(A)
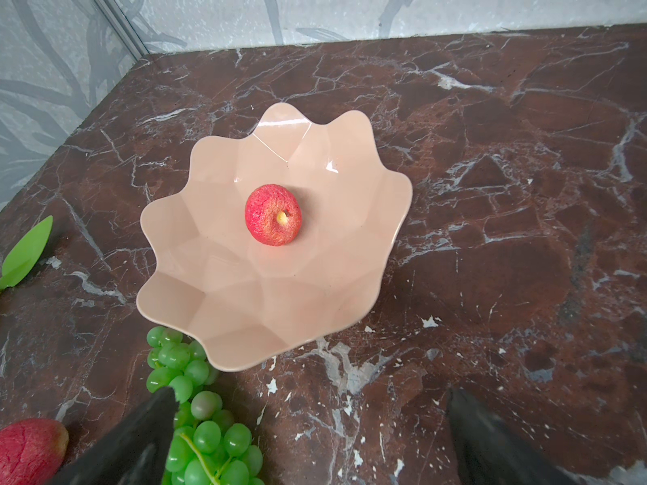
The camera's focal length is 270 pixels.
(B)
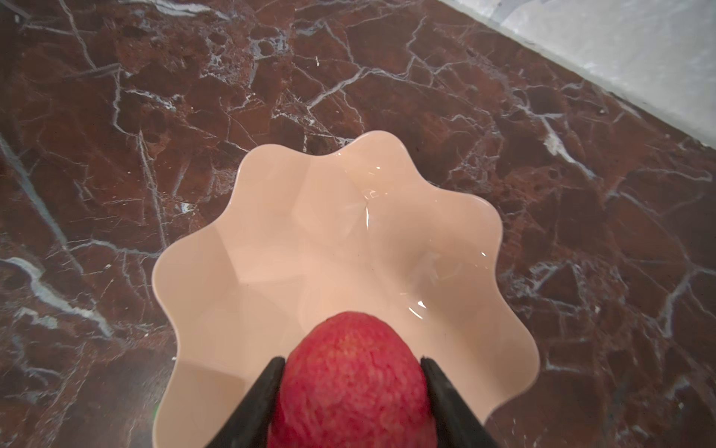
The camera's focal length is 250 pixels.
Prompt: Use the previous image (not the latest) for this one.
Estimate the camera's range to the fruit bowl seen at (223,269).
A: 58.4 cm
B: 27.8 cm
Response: B

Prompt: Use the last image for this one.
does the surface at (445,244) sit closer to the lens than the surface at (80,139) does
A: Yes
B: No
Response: A

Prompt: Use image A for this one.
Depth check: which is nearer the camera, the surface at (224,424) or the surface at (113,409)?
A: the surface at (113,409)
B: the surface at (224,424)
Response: B

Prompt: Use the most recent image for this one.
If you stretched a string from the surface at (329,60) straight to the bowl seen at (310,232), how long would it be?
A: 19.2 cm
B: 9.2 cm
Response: A

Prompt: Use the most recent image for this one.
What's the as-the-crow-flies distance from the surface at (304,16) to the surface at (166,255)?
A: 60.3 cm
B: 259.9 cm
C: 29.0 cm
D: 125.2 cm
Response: C

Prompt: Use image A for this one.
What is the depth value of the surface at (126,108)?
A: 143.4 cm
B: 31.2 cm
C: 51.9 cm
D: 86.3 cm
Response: C

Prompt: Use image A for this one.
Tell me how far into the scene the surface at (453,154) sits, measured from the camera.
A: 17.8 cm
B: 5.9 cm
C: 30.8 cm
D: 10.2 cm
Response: C

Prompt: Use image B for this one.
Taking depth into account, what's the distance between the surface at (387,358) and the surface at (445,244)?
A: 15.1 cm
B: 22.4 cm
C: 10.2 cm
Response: A

